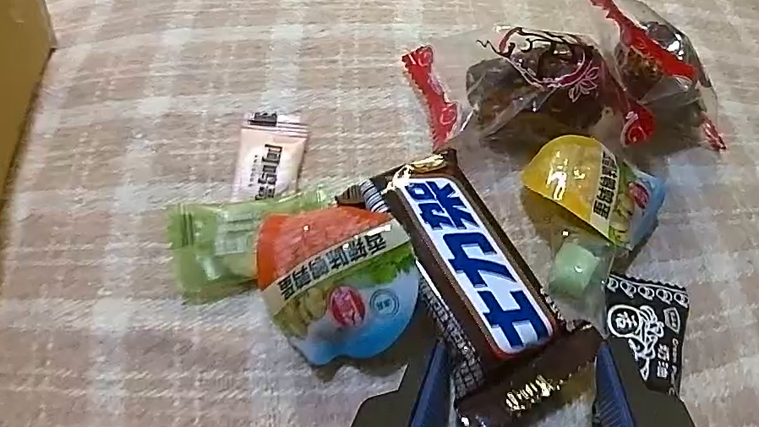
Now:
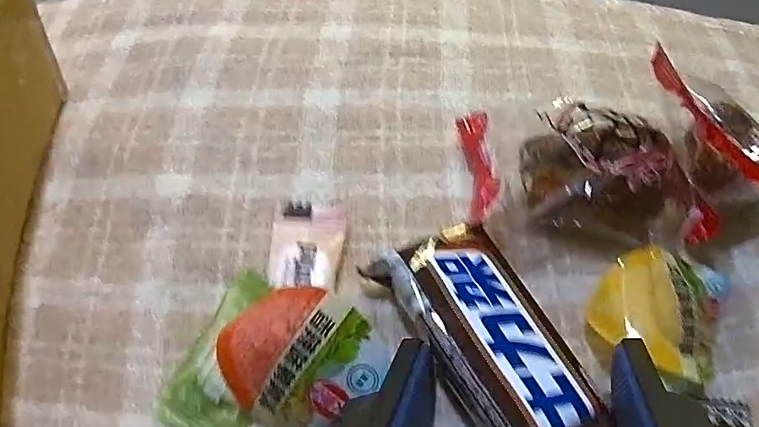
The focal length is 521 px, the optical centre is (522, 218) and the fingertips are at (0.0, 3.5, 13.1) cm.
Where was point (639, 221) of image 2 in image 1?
[581, 128]
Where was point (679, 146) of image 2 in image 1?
[611, 58]
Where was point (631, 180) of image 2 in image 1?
[571, 92]
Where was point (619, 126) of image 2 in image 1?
[556, 45]
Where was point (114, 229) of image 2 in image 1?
[98, 147]
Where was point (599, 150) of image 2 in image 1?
[540, 69]
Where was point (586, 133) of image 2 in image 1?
[527, 53]
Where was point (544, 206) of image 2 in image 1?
[495, 124]
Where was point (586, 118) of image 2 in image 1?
[525, 41]
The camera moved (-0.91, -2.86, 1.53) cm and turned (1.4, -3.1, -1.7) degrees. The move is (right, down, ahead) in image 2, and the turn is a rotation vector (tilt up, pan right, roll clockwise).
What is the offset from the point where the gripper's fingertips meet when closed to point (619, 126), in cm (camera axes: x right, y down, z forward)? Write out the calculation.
In image 1: (556, 45)
Lens distortion: too large to triangulate
Depth ≈ 15.5 cm
Right of the camera = (x − centre x) × depth / focal length = (619 − 522) × 15.5 / 521 = 2.9 cm
Down from the camera = (y − centre y) × depth / focal length = (126 − 218) × 15.5 / 521 = -2.7 cm
From the fingertips = (right, down, depth) − fingertips = (2.9, -2.7, 15.5) − (0.0, 3.5, 13.1) = (2.9, -6.2, 2.4) cm
Between the fingers? no
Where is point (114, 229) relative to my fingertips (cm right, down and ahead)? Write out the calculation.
In image 1: (98, 147)
Lens distortion: too large to triangulate
Depth ≈ 12.4 cm
Right of the camera ≈ -12.6 cm
Down from the camera ≈ 0.3 cm
From the fingertips = (right, down, depth) − fingertips = (-12.6, 0.3, 12.4) − (0.0, 3.5, 13.1) = (-12.6, -3.2, -0.7) cm
Between the fingers? no
